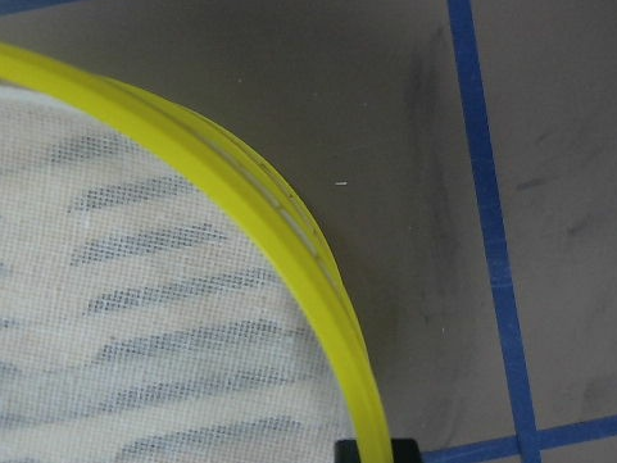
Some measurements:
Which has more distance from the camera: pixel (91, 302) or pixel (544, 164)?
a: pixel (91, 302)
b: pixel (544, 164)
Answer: b
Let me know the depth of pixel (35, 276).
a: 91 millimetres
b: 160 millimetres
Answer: b
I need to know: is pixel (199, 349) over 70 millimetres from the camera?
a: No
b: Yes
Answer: b
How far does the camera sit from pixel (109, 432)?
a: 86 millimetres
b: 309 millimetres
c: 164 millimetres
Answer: c
